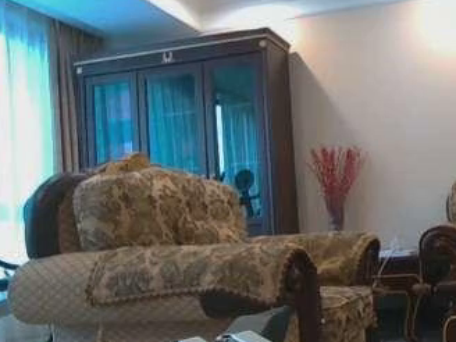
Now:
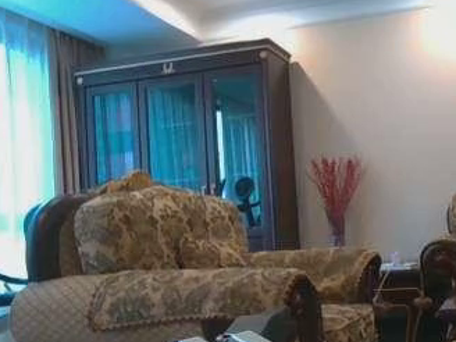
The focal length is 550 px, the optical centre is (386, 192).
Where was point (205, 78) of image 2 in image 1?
[204, 67]
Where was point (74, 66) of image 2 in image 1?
[73, 55]
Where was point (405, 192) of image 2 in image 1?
[404, 181]
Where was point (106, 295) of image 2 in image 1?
[104, 269]
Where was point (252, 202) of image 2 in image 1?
[251, 194]
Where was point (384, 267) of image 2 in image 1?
[383, 254]
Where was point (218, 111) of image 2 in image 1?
[218, 102]
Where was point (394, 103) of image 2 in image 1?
[393, 93]
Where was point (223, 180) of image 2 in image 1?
[222, 172]
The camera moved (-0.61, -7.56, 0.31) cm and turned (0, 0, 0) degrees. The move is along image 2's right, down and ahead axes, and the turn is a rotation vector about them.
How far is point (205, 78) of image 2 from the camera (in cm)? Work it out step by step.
Match in image 1: (204, 67)
Lens distortion: small
With the camera's turn undone = (204, 67) rotated by (0, 0, 0) degrees = (204, 67)
Disparity in y = 67 - 78 = -11 px
Pixels from centre = 67 - 192 = -125 px
Depth = (focal length * move down - pixels from centre * move ahead) / disparity = (550 * (-7.56) - (-125) * 0.31) / (-11) = (-4158 - (-38.75)) / (-11) = -4119.25 / (-11) = 374.5 cm
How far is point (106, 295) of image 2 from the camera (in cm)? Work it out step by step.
Match in image 1: (104, 269)
Lens distortion: small
With the camera's turn undone = (104, 269) rotated by (0, 0, 0) degrees = (104, 269)
Disparity in y = 269 - 295 = -26 px
Pixels from centre = 269 - 192 = 77 px
Depth = (focal length * move down - pixels from centre * move ahead) / disparity = (550 * (-7.56) - 77 * 0.31) / (-26) = (-4158 - 23.87) / (-26) = -4181.87 / (-26) = 160.8 cm
